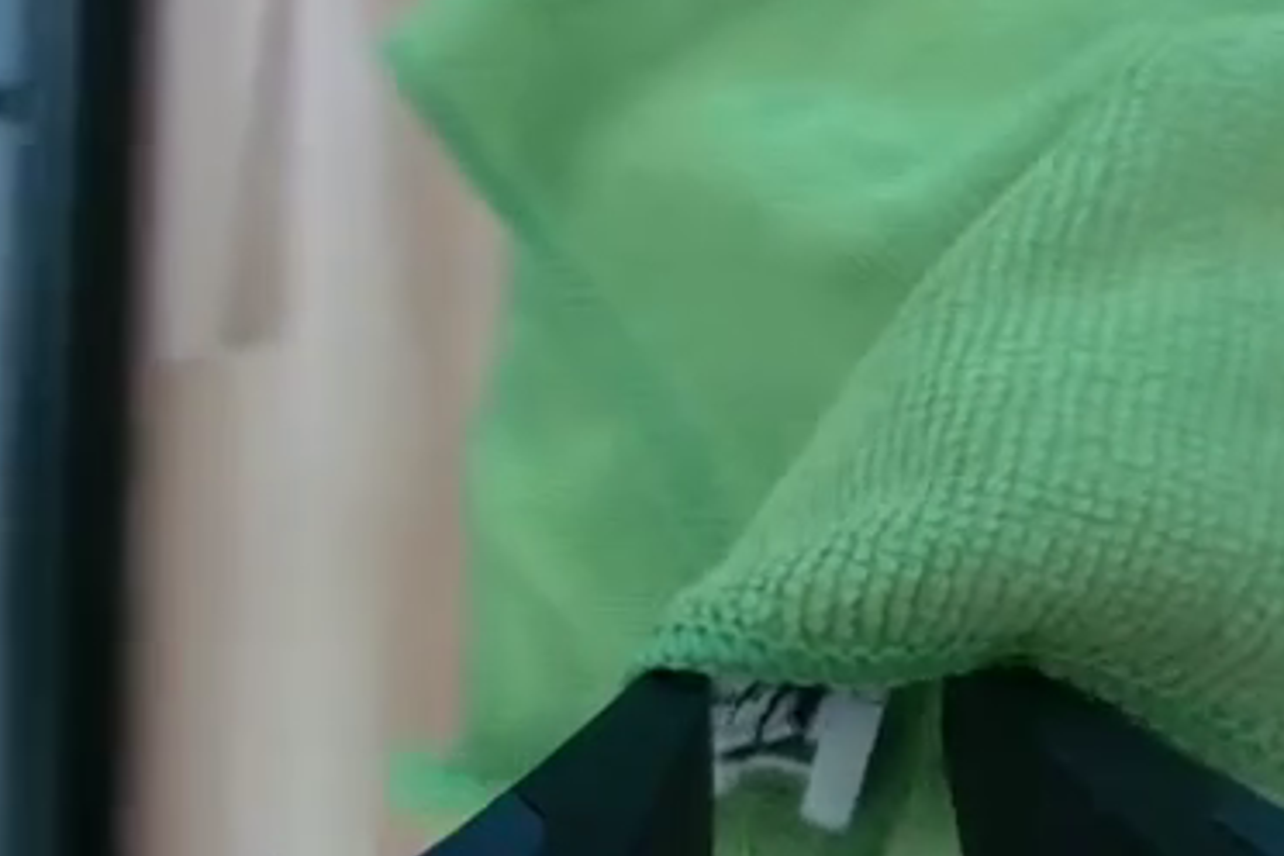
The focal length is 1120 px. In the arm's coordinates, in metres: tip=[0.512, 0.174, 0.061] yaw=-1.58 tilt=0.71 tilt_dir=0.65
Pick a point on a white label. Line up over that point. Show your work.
White label: pixel (809, 743)
Where the gripper would land: (821, 696)
Offset right in the picture ≈ -0.004 m
Offset up in the picture ≈ -0.004 m
Picture right, in the arm's axes = (cos(yaw), sin(yaw)) = (cos(-1.58), sin(-1.58)) = (-0.009, -1.000)
Picture up, in the arm's axes = (-sin(yaw), cos(yaw)) = (1.000, -0.009)
Move = offset right × picture right + offset up × picture up = -0.004 × (-0.009, -1.000) + (-0.004) × (1.000, -0.009) = (-0.004, 0.004) m
Goal = tip + move = (0.512, 0.174) + (-0.004, 0.004) = (0.508, 0.178) m
Length of the move = √((-0.004)² + 0.004²) = 0.006 m
Lined up before the move (within 0.02 m)? 0.006 < 0.02, so yes
